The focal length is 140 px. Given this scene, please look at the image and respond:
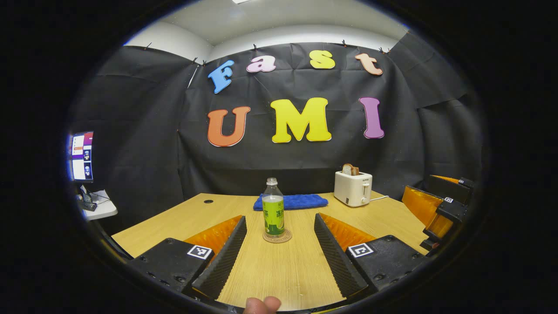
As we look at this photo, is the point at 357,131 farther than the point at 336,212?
Yes

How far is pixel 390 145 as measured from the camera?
2.178 feet

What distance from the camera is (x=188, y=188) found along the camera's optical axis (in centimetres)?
77.7

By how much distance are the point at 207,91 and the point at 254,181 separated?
32.66 inches

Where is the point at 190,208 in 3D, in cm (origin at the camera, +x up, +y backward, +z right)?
(-24.7, -50.4, -40.0)

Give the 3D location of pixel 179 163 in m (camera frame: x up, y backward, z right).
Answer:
(-0.024, -0.762, -0.668)

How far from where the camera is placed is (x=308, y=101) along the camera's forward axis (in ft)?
2.388

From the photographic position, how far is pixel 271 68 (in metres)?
0.766

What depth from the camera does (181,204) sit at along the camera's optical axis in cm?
52.2

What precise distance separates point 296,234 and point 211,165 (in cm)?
64.9

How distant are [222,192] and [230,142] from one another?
13.68 inches

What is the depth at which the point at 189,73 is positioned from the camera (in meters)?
0.810

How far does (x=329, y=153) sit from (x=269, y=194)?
502 mm

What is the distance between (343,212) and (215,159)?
0.739 metres

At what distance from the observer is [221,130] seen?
2.573 feet

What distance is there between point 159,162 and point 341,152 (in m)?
1.109

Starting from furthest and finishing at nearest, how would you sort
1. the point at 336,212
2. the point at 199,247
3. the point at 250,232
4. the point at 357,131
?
the point at 357,131 > the point at 336,212 > the point at 250,232 > the point at 199,247

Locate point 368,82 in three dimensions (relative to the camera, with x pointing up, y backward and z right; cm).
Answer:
(63.8, -69.4, 64.5)

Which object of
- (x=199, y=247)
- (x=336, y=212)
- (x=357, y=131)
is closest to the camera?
(x=199, y=247)

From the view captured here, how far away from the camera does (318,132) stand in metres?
0.722

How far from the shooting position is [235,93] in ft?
2.639

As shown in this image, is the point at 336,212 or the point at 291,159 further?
the point at 291,159
